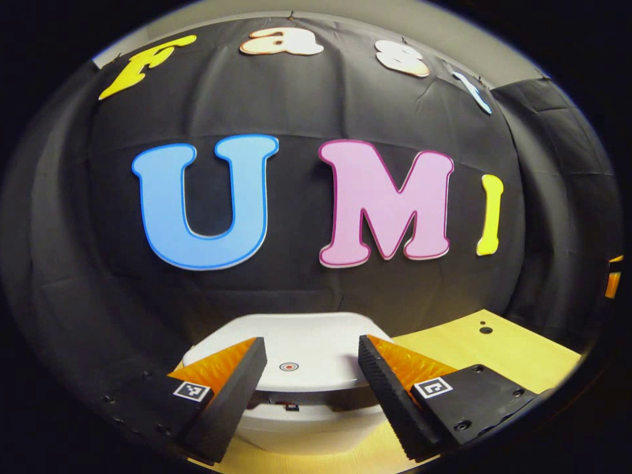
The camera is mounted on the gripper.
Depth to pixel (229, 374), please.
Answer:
roughly 3.3 in
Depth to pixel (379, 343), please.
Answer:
roughly 5.0 in
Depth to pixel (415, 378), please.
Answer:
roughly 2.9 in
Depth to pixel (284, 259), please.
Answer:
roughly 17.9 in
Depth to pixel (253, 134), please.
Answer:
roughly 14.9 in
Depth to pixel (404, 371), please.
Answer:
roughly 3.3 in
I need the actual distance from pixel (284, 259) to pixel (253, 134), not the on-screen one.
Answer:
roughly 12.4 in
